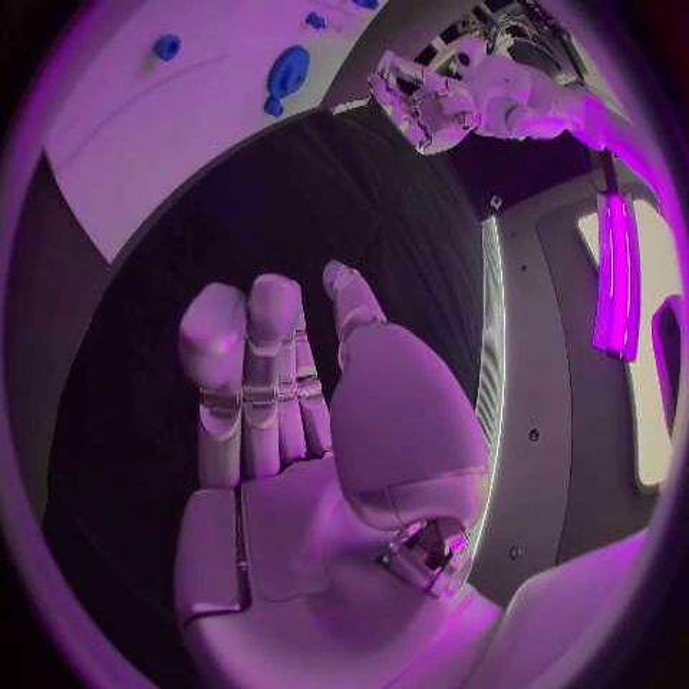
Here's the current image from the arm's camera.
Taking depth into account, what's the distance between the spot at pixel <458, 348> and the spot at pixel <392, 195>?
They're about 0.980 m apart.
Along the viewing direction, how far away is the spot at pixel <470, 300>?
The camera is 1.562 m from the spot at pixel <470, 300>.
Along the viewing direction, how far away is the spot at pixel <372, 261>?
Depth: 0.810 m.
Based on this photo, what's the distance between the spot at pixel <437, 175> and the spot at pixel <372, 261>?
Straight line: 1.396 m.
